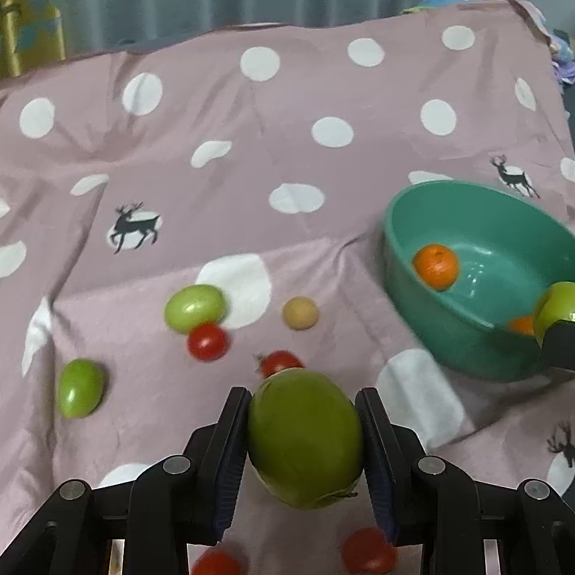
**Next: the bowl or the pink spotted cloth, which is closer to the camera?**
The bowl.

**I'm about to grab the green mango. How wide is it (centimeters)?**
3.2 cm.

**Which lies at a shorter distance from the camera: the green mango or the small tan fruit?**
The green mango.

